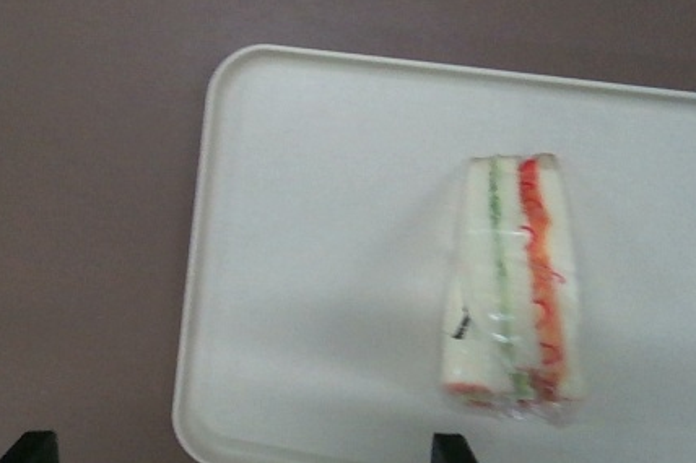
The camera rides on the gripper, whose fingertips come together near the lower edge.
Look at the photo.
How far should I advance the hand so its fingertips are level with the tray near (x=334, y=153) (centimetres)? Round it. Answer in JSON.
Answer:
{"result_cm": 23}
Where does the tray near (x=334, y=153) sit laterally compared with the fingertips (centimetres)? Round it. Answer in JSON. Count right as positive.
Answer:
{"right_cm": 4}
